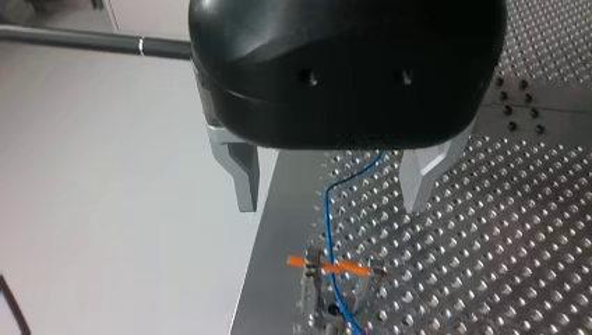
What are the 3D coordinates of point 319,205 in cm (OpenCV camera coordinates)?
(1.7, 2.4, 40.4)

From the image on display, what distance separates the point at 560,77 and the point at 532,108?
9.2 centimetres

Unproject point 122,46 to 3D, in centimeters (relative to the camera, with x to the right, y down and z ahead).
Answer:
(-27.5, -20.6, 65.6)

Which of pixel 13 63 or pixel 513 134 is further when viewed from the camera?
pixel 13 63

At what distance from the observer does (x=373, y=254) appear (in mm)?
368

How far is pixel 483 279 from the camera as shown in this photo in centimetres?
35.4

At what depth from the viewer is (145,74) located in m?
1.635

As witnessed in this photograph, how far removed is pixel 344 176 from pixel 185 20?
163.1 centimetres

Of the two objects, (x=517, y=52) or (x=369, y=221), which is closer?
(x=369, y=221)

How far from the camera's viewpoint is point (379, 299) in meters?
0.340

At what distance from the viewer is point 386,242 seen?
0.376 m

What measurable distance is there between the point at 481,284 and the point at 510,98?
276mm

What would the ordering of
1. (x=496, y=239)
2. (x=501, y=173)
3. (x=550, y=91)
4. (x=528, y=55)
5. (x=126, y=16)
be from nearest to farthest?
(x=496, y=239), (x=501, y=173), (x=550, y=91), (x=528, y=55), (x=126, y=16)

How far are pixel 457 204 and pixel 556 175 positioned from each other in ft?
0.393

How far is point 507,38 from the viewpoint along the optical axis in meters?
0.627

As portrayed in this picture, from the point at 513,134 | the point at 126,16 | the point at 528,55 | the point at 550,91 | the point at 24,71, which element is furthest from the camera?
the point at 126,16

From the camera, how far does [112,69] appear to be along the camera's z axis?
1.650 m

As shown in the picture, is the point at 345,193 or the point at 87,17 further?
the point at 87,17

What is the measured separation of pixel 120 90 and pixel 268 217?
1.374m

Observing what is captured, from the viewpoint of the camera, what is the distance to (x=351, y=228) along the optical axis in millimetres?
386

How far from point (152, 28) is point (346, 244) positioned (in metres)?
1.797

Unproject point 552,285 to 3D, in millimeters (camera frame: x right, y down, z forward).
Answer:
(208, 87, 351)

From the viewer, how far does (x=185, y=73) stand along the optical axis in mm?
1648
